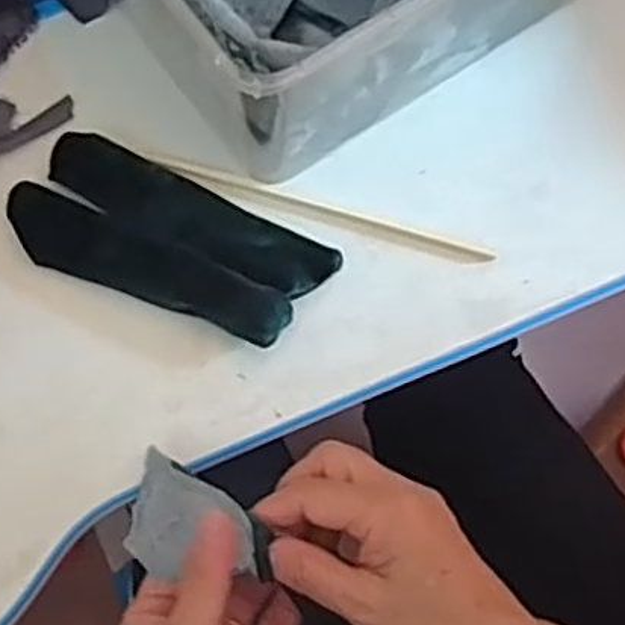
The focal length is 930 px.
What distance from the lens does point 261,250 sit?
19.68 inches

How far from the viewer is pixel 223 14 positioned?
0.428 meters

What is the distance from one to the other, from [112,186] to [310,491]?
0.210m

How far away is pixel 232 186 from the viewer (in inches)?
20.37

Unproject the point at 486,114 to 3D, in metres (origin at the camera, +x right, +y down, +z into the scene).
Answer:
(0.097, -0.113, 0.553)

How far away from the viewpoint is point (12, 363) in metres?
0.490

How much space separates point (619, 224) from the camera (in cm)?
53.0

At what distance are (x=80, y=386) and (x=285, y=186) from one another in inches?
6.24

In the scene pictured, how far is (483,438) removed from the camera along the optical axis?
65.7 cm

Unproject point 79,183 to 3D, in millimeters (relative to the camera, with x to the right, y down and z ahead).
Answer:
(-132, -72, 513)

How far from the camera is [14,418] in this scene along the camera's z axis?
1.582ft

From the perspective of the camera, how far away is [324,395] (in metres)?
0.492

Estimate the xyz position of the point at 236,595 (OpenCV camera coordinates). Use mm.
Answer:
(-37, 135, 440)

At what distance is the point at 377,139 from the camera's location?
1.776 feet

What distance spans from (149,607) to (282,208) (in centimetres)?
22.5
